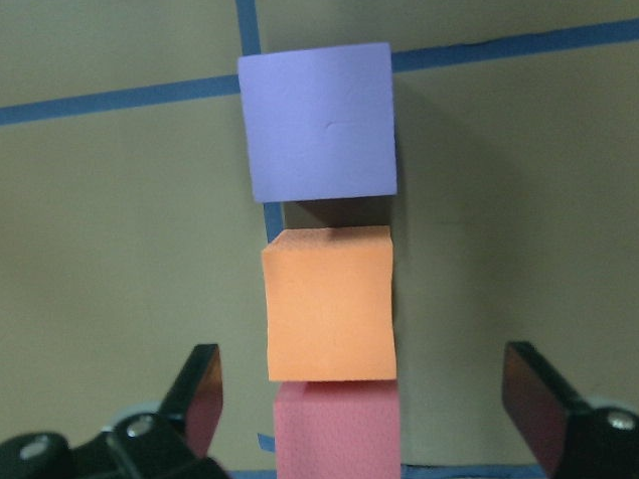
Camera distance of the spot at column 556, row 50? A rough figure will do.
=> 0.23 m
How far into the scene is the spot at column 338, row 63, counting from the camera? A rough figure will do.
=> 0.18 m
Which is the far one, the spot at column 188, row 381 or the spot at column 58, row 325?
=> The spot at column 58, row 325
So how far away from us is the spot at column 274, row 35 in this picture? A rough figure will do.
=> 0.24 m
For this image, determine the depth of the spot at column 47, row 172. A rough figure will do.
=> 0.27 m
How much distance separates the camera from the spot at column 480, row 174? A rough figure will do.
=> 0.24 m
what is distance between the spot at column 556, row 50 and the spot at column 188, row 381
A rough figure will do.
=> 0.22 m
